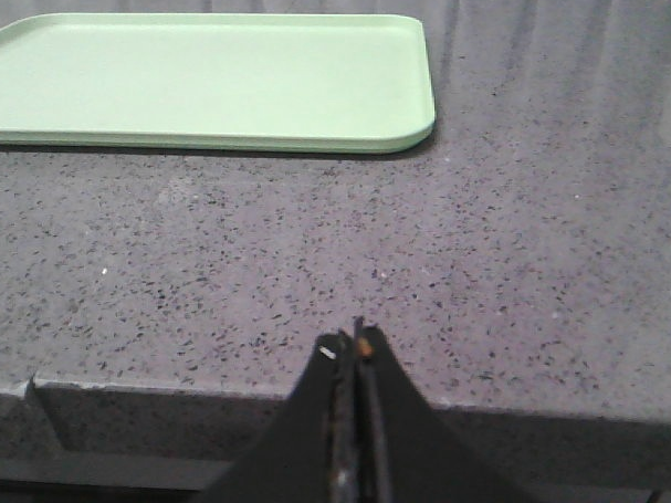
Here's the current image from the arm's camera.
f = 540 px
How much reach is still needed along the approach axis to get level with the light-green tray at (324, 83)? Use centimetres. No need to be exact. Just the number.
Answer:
31
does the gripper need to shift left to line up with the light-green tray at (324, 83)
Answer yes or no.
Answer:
Yes
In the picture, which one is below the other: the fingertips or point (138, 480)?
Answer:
Point (138, 480)
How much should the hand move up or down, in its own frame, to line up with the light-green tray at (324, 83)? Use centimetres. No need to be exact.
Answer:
up 3
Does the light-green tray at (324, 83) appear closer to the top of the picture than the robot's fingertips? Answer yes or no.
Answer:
Yes
